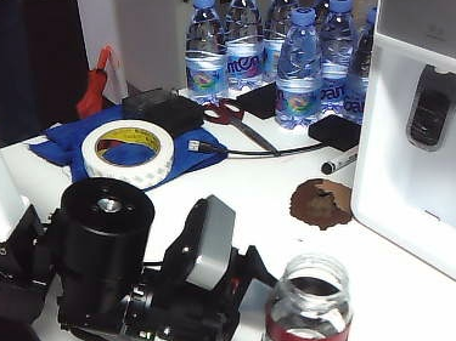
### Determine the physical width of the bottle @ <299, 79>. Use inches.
2.4 inches.

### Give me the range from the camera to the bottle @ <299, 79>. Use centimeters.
78.9 centimeters.

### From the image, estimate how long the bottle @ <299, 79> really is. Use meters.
0.166 meters.

